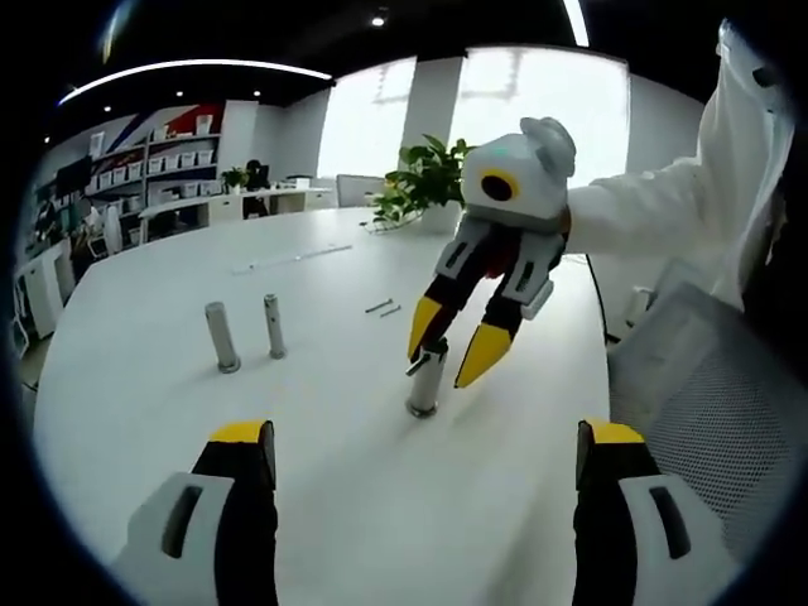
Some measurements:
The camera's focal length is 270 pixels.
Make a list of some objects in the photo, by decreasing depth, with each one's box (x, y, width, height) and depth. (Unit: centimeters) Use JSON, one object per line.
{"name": "green potted plant", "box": [221, 167, 26, 27], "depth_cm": 234.5}
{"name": "gray mesh chair", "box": [336, 174, 49, 34], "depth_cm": 165.4}
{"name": "green potted plant", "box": [375, 134, 98, 98], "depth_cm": 83.8}

